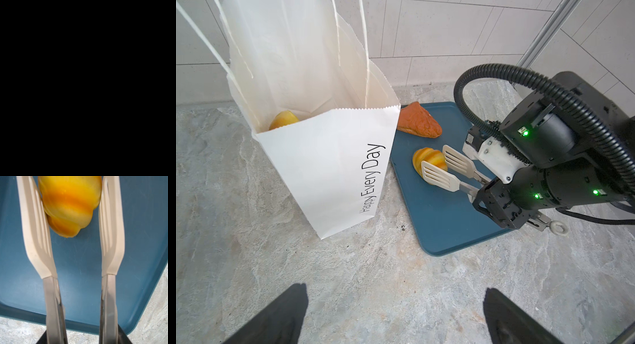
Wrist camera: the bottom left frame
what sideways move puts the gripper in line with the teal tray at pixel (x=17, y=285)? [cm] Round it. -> Left: 10cm.
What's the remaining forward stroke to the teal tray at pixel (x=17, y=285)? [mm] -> 58mm.
